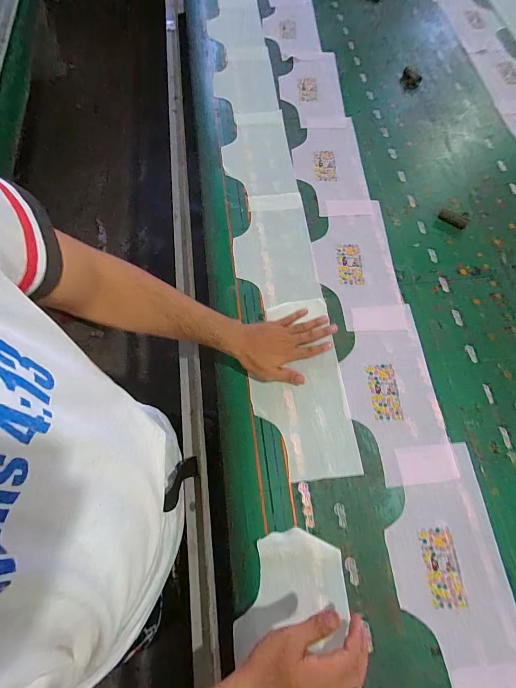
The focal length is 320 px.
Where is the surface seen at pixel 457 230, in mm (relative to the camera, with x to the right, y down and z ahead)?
(460, -259, 736)

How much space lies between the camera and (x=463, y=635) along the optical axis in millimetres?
442

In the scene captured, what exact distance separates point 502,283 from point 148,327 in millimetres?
721

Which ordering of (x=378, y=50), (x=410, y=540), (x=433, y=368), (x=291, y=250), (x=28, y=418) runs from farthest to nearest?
(x=378, y=50) → (x=291, y=250) → (x=433, y=368) → (x=410, y=540) → (x=28, y=418)

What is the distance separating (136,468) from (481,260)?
0.788 meters

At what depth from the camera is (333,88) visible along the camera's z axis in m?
0.935

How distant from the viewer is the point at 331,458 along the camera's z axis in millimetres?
532

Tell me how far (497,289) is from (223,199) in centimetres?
63.6

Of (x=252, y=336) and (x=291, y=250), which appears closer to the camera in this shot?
(x=252, y=336)

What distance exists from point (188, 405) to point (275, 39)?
1.200 m

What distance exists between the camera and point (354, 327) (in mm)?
624

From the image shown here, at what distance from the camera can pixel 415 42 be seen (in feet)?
3.291

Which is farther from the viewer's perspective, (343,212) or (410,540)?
(343,212)

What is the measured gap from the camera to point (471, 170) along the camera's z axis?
803mm

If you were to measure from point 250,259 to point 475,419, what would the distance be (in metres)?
0.524

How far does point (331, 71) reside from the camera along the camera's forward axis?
0.963 meters

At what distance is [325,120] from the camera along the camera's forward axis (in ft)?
2.869

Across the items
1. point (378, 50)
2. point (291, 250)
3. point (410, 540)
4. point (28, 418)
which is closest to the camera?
point (28, 418)

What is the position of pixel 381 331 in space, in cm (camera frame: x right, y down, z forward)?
(24.0, -2.3, 62.1)

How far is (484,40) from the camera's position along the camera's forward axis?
1.056 metres

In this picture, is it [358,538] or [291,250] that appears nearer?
[358,538]

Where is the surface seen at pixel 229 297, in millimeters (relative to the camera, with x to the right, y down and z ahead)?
(-56, -92, 644)

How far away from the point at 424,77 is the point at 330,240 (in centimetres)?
71.5
